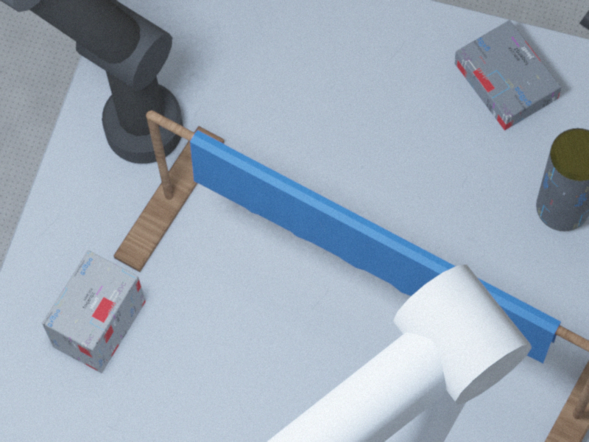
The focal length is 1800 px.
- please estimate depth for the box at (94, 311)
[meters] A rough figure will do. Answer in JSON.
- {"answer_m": 1.7}
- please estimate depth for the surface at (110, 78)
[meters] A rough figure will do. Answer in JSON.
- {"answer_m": 1.7}
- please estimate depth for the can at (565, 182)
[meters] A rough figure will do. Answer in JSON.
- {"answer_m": 1.7}
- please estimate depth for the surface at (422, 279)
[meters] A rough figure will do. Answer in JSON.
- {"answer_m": 1.6}
